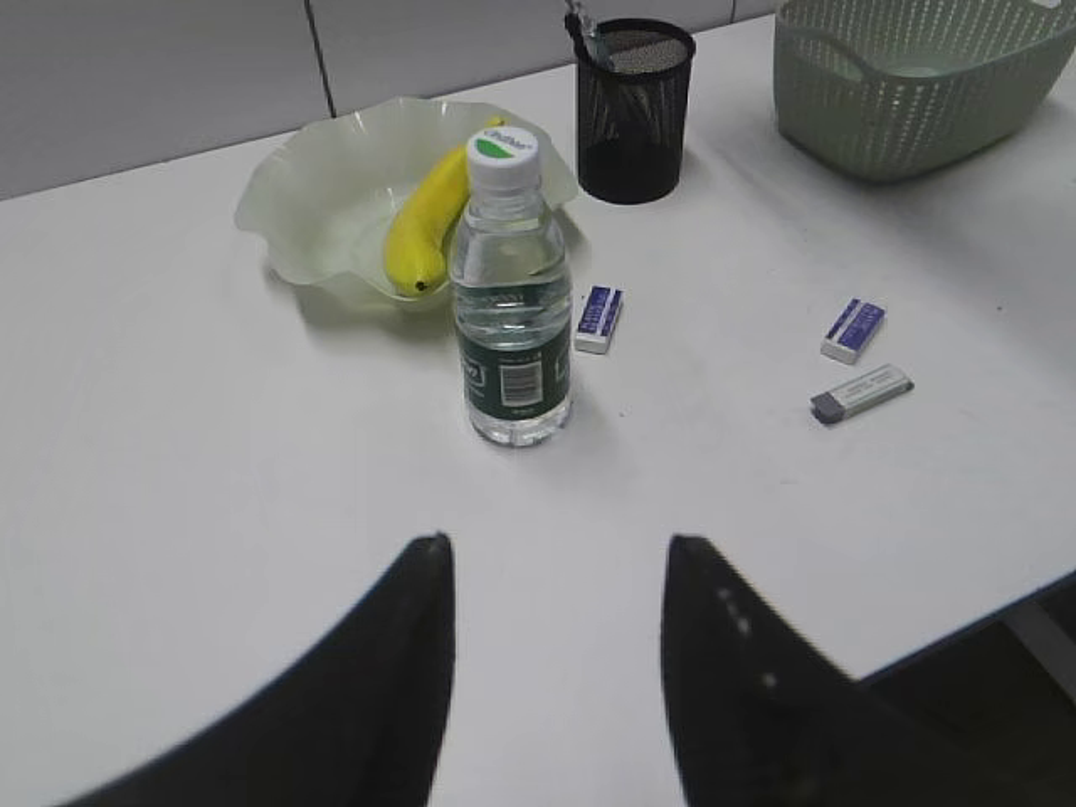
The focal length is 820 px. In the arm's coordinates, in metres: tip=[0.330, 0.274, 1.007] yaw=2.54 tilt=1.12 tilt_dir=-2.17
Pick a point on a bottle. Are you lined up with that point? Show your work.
Bottle: pixel (513, 303)
Going straight down, the gripper lands: below the image
Error right in the image ~ -0.016 m
Error up in the image ~ 0.213 m
Image right, in the arm's axes = (cos(yaw), sin(yaw)) = (cos(2.54), sin(2.54)) = (-0.824, 0.566)
Image up, in the arm's axes = (-sin(yaw), cos(yaw)) = (-0.566, -0.824)
Move = error right * image right + error up * image up = -0.016 * (-0.824, 0.566) + 0.213 * (-0.566, -0.824) = (-0.107, -0.185) m
Goal = tip + move = (0.330, 0.274) + (-0.107, -0.185) = (0.223, 0.089) m
Length of the move = sqrt((-0.107)**2 + (-0.185)**2) = 0.214 m
Lined up (within 0.02 m)? 0.214 >= 0.02, so no
